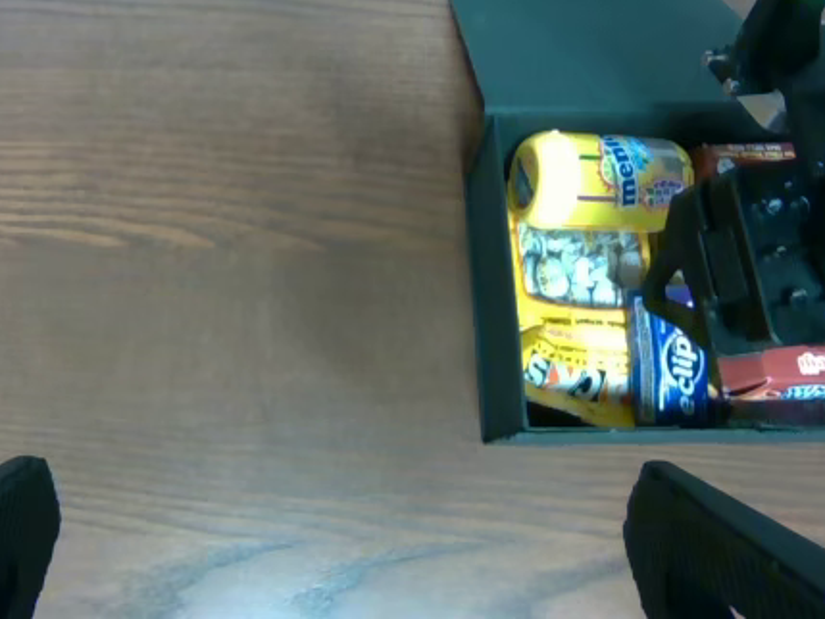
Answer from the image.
### Moving forward 43 centimeters along where it's aimed, does the hand stay short of the small blue packet at pixel x=670, y=389? Answer yes or no.
no

### How far forward is the red biscuit carton at pixel x=802, y=371, measured from the fingertips along where the gripper points in centimeters?
around 18.2 centimeters

### Is the red biscuit carton at pixel x=802, y=371 right of the gripper or left of it?
right

### distance left right from fingers to the small blue packet at pixel x=670, y=389 in centimeters?
right: 17.9 centimeters

